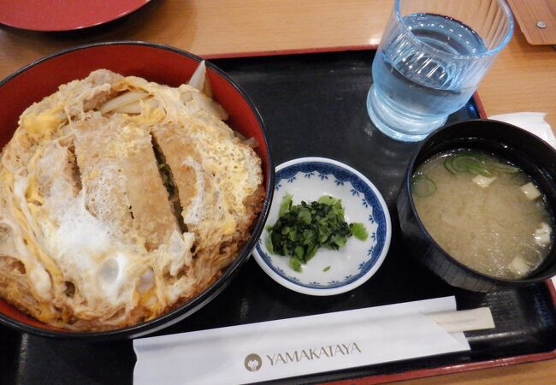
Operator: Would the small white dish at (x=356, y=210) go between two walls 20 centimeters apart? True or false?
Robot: True.
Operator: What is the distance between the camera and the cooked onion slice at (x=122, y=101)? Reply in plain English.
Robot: Looks like 36.6 centimeters.
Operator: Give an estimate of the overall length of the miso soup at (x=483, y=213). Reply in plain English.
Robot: About 10.0 centimeters.
